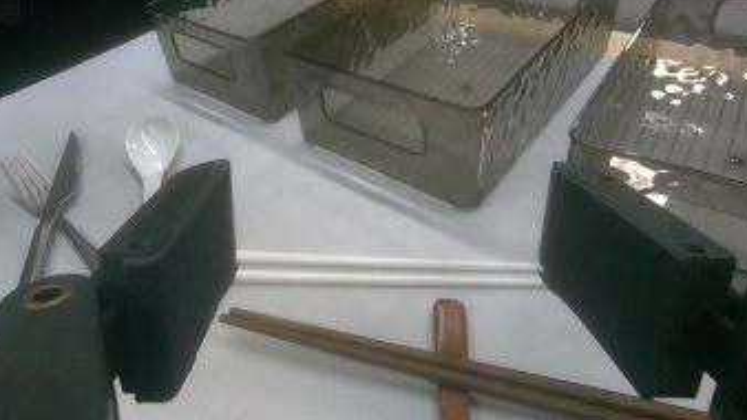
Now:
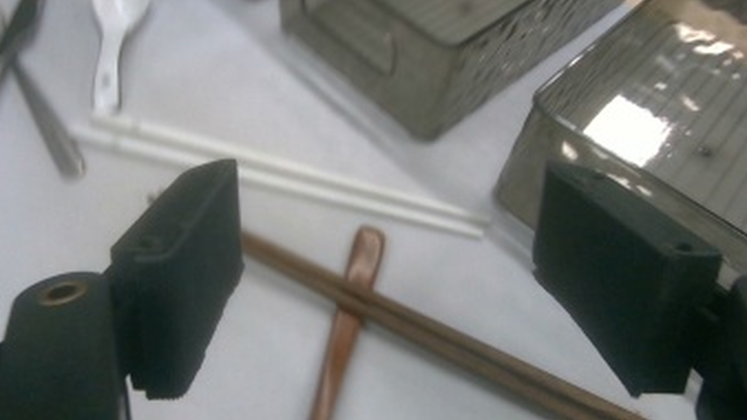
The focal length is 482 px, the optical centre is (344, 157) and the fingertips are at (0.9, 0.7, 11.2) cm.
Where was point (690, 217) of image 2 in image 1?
out of view
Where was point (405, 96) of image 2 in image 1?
[441, 170]
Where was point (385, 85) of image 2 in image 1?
[420, 164]
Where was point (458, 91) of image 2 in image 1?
[490, 154]
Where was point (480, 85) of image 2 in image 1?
[507, 145]
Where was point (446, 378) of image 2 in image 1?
out of view
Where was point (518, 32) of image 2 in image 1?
[528, 90]
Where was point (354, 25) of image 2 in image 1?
[378, 116]
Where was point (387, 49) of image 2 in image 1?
[416, 129]
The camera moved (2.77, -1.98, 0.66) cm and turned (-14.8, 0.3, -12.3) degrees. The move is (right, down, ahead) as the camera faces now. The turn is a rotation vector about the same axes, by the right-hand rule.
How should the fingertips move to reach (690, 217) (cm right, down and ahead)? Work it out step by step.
Same point in image 1: out of view, so can't triangulate
Estimated depth ≈ 18.6 cm
Right of the camera = (x − centre x) × depth / focal length = (690 − 344) × 18.6 / 482 = 13.4 cm
Down from the camera = (y − centre y) × depth / focal length = (217 − 157) × 18.6 / 482 = 2.3 cm
Offset = (right, down, depth) − fingertips = (13.4, 2.3, 18.6) − (0.9, 0.7, 11.2) = (12.5, 1.6, 7.4) cm
Would closing now pinch that exact spot? no
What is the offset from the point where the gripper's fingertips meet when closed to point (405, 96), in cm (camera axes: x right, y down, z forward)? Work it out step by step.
Same point in image 1: (441, 170)
Lens distortion: small
Corrected for the turn = (441, 170) rotated by (14.8, -0.3, 12.3) degrees = (449, 65)
Parallax in x = 449 − 405 = 44 px
Pixels from centre = 449 − 344 = 105 px
Depth = (focal length × move right − pixels from centre × move ahead) / parallax = (482 × 2.77 − 105 × 0.66) / 44 = (1335.14 − 69.3) / 44 = 1265.84 / 44 = 28.8 cm
Right of the camera = (x − centre x) × depth / focal length = (405 − 344) × 28.8 / 482 = 3.6 cm
Down from the camera = (y − centre y) × depth / focal length = (96 − 157) × 28.8 / 482 = -3.6 cm
Offset = (right, down, depth) − fingertips = (3.6, -3.6, 28.8) − (0.9, 0.7, 11.2) = (2.7, -4.3, 17.6) cm
Would closing now pinch that exact spot? no
